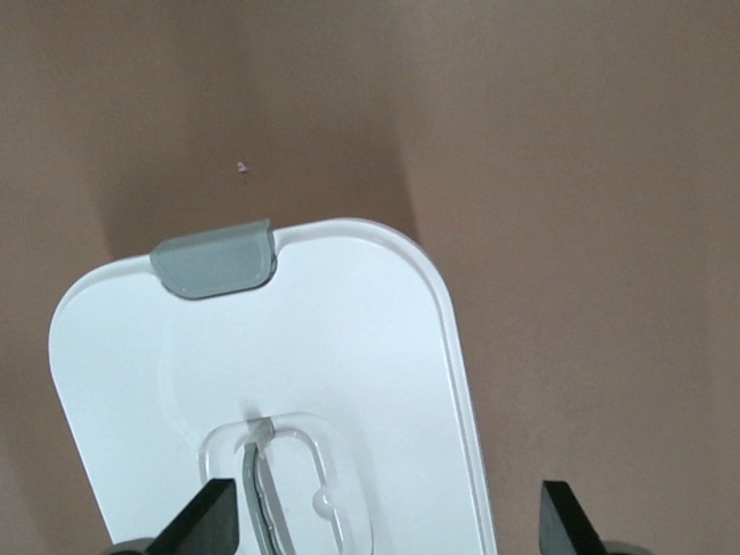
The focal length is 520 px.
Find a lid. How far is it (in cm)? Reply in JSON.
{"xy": [366, 335], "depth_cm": 27.9}
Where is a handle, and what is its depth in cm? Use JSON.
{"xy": [274, 527], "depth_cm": 30.1}
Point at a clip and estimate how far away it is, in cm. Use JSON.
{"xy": [214, 259], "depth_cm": 26.6}
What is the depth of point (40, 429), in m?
0.46
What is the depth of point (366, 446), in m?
0.30
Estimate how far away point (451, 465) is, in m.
0.30
